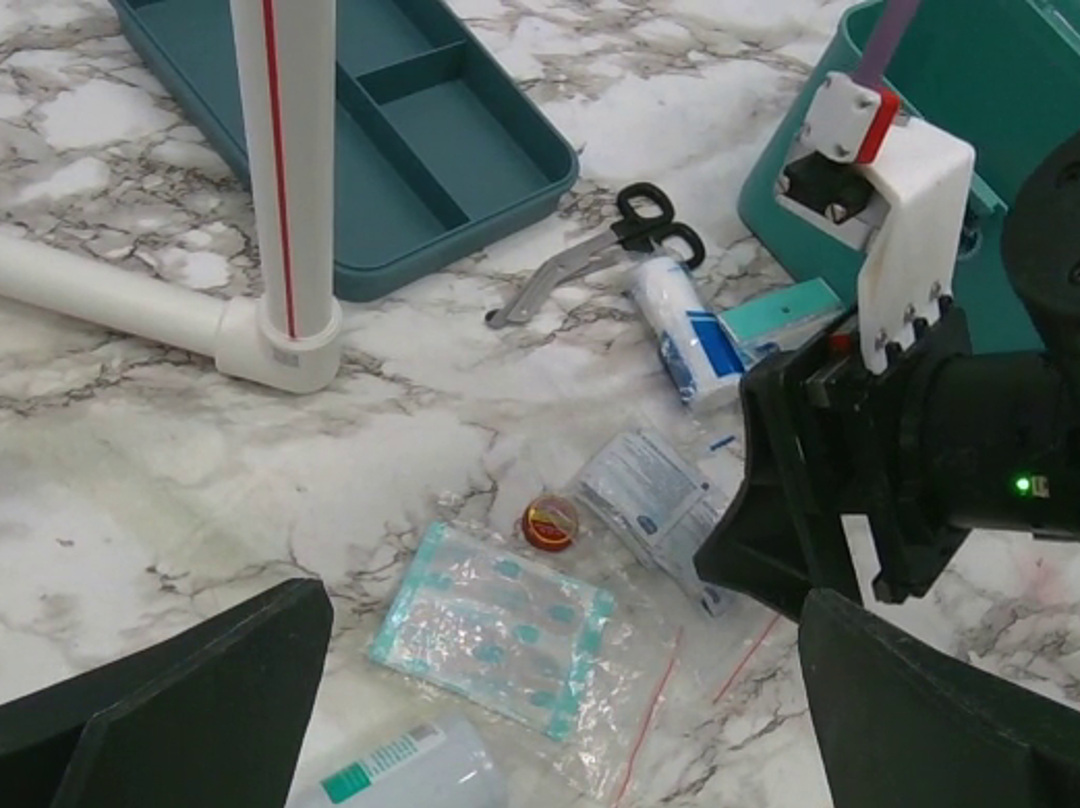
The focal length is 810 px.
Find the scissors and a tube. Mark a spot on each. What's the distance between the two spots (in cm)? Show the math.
Scissors: pixel (647, 228), depth: about 46.1 cm
Tube: pixel (48, 278), depth: about 32.4 cm
Offset in the image plane: about 26.0 cm
Depth offset = 46.1 - 32.4 = 13.7 cm
Straight-line distance = sqrt(offset in the image plane^2 + depth offset^2) = sqrt(26.0^2 + 13.7^2) = 29.4 cm
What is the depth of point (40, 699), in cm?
9.1
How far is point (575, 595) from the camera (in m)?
0.365
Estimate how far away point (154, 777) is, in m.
0.092
